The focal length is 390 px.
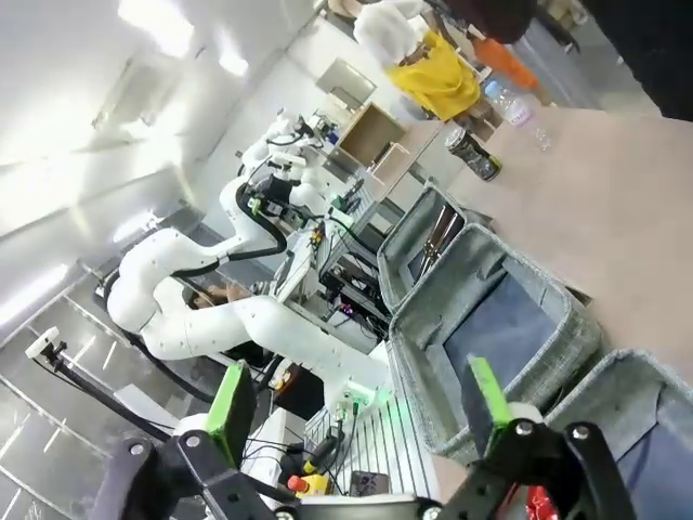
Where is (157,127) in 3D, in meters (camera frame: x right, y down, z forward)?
(-1.714, -1.270, 3.112)

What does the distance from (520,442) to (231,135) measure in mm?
5630

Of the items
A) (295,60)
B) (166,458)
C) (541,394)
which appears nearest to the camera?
(166,458)

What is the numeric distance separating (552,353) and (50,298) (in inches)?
176.01

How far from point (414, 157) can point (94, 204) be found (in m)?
2.760

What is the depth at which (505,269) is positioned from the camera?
581mm

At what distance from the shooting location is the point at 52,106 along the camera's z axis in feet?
5.327

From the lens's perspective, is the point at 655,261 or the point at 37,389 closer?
the point at 655,261

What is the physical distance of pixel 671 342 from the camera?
28.4cm

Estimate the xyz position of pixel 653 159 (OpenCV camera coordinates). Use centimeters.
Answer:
(42.6, -15.1, 41.7)

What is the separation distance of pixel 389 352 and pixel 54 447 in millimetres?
3331

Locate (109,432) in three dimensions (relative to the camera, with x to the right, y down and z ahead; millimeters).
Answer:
(-2217, 1531, 2982)

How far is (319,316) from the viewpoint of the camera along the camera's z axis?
260.8 centimetres

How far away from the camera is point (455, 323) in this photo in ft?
1.998

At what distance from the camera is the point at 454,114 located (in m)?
2.243

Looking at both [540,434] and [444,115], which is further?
[444,115]

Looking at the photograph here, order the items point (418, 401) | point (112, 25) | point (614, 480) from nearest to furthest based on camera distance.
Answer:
point (614, 480)
point (418, 401)
point (112, 25)

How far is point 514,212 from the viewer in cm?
67.4

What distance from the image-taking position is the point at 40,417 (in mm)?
2576

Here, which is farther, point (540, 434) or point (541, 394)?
point (541, 394)

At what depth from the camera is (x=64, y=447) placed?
101.22 inches

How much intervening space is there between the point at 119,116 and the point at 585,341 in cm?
303.2

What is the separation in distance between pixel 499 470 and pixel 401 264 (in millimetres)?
863
